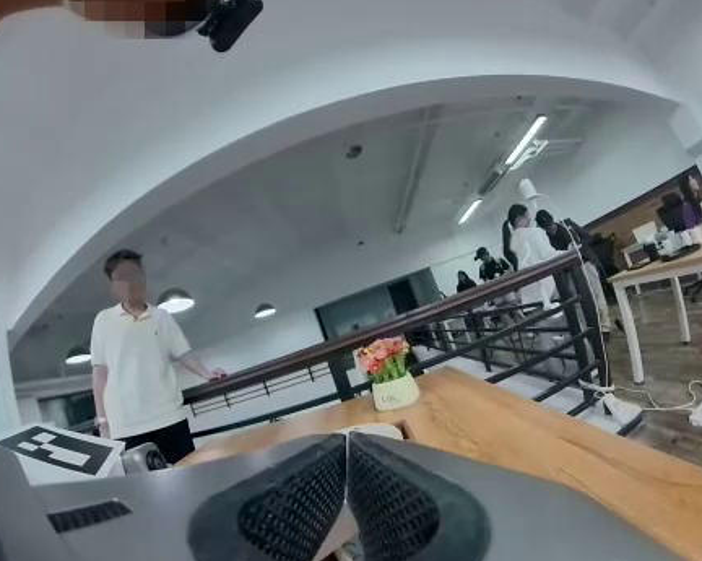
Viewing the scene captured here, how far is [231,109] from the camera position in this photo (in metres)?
1.275

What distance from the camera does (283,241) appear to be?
4349mm

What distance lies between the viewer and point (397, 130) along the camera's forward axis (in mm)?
2931

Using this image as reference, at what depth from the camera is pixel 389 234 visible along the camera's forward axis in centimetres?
531.7

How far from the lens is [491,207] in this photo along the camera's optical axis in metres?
5.271

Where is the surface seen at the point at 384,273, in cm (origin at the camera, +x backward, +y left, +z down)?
(-517.0, -70.4, -14.2)

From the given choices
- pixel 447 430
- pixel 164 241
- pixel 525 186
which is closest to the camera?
pixel 447 430

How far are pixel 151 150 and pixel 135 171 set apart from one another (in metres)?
0.177

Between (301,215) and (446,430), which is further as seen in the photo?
(301,215)

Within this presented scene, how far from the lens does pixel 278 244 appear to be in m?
4.370

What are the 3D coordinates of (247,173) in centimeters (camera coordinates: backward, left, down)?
(-273.5, 122.2, -130.9)

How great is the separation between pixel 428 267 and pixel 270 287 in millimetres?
3443

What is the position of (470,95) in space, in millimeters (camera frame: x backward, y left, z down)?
(-1385, -797, -1262)

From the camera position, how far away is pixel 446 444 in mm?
363

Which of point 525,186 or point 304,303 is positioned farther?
point 304,303

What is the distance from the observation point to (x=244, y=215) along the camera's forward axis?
335.9cm

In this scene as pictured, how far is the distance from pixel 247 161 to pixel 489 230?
5434 mm

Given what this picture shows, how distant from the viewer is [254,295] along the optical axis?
519.7 cm

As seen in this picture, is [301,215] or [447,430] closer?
[447,430]

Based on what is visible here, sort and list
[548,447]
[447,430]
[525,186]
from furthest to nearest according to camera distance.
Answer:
[525,186] → [447,430] → [548,447]

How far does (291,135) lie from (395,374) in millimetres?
1413

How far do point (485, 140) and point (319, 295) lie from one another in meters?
4.165

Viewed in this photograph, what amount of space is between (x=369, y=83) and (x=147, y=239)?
11.134ft
